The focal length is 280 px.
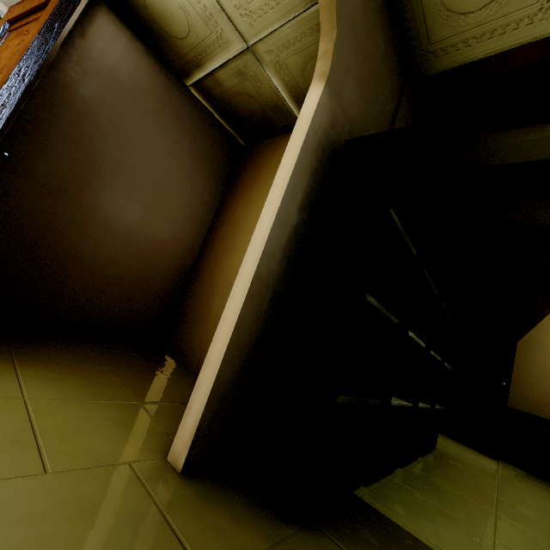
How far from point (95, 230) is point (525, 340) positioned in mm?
6156

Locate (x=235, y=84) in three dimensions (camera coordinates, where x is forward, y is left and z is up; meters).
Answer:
(2.75, 0.40, 1.91)

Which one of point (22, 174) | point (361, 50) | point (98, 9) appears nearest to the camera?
point (361, 50)

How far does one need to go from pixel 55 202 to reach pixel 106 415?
1.94 m

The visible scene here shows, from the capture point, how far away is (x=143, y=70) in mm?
2660

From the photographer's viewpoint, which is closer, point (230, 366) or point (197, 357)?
point (230, 366)

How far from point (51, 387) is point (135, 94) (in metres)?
2.64

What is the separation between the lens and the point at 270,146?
3242mm

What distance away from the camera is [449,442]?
3.78 metres

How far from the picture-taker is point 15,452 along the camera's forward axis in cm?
84

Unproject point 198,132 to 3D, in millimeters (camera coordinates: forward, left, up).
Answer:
(3162, 875, 1635)

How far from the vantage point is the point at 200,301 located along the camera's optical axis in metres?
2.95

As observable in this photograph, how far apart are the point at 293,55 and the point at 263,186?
1.17 m

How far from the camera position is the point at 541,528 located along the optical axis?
1769 mm

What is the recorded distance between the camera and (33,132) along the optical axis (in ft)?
7.04

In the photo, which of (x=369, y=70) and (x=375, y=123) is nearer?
(x=369, y=70)

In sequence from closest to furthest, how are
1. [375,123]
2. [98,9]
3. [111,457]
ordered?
1. [111,457]
2. [375,123]
3. [98,9]

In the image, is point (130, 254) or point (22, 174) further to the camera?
point (130, 254)

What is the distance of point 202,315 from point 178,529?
84.3 inches

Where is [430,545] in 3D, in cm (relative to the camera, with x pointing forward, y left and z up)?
(114, -64, -112)

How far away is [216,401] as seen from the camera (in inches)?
43.6

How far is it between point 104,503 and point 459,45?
300cm

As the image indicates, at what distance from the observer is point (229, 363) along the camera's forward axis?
3.73 feet
